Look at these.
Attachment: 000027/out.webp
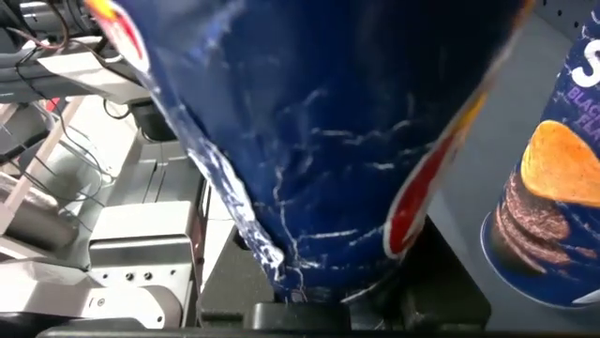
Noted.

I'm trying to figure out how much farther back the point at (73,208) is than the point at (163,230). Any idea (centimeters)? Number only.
110.5
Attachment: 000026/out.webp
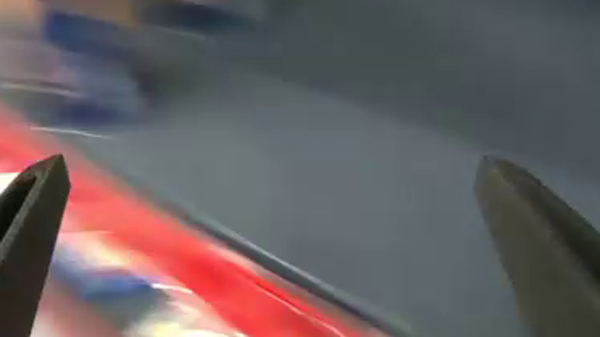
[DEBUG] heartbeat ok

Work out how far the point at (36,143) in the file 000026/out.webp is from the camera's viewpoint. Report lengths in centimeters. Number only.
32.6
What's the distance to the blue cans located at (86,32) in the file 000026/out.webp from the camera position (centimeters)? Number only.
32.2
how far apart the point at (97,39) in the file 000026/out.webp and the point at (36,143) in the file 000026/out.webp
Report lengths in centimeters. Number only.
7.8
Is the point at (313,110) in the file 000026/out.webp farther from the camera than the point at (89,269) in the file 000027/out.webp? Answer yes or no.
no
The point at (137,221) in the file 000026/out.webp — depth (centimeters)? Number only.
28.8
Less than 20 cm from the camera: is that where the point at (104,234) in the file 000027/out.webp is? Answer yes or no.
no
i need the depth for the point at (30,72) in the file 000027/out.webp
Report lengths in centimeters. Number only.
39.9
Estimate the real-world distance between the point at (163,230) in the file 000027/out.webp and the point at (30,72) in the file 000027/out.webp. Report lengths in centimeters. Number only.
26.9
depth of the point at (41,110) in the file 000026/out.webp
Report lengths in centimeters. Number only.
34.4
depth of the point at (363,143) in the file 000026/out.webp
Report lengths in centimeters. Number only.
30.8
